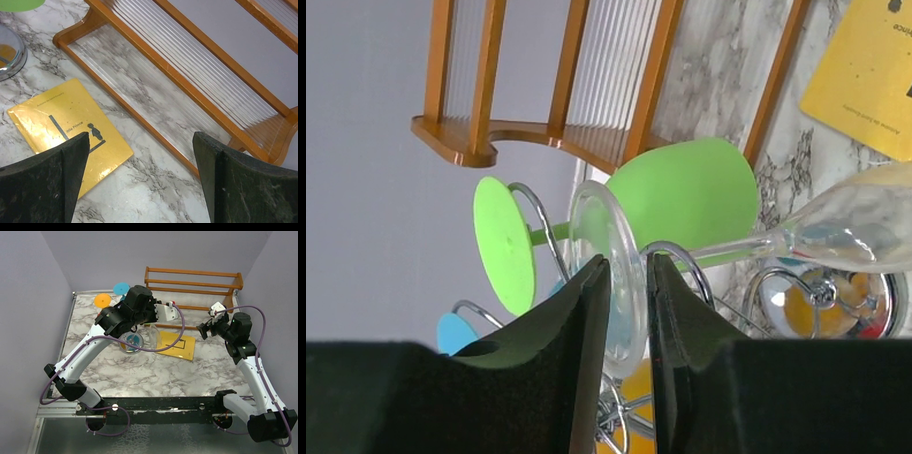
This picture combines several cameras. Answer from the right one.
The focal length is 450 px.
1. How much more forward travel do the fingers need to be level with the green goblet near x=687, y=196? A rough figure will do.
10 centimetres
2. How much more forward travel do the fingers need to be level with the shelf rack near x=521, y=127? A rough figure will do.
27 centimetres
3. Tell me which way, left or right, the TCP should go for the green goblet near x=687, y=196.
Right
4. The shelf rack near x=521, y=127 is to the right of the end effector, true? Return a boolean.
False
